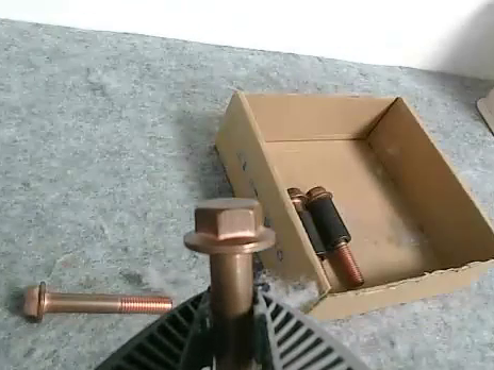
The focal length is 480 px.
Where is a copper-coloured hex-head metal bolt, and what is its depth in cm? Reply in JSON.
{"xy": [42, 302], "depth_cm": 23.4}
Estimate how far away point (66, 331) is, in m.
0.244
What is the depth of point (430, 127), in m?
0.471
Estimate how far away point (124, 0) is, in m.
0.381
